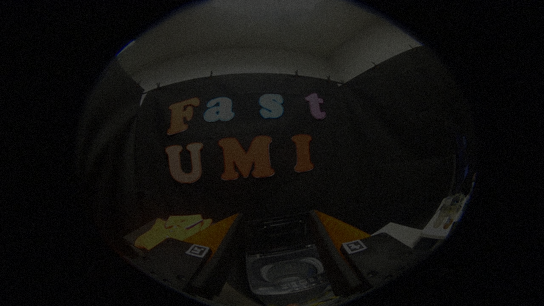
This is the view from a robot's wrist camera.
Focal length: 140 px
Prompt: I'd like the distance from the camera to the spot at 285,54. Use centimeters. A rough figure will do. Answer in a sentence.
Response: From where the picture was taken, the spot at 285,54 is about 136 centimetres away.

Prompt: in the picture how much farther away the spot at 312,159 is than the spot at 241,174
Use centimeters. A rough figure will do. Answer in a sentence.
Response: The offset in depth of the spot at 312,159 relative to the spot at 241,174 is 14 centimetres.

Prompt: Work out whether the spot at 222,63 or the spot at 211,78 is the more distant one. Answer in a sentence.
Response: Depth comparison of the spot at 222,63 and the spot at 211,78: the farther is the spot at 222,63.

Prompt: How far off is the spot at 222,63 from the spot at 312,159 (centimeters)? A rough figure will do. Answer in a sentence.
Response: distance from the spot at 312,159 to the spot at 222,63 is roughly 155 centimetres

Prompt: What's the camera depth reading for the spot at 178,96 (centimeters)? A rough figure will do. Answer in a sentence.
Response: The estimated depth of the spot at 178,96 from the camera is 85 centimetres.

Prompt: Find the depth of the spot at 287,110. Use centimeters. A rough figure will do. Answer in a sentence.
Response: The distance between the lens and the spot at 287,110 is 109 centimetres.

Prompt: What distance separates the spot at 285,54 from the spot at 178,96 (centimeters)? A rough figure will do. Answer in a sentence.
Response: The 3D distance between the spot at 285,54 and the spot at 178,96 comes to 147 centimetres.

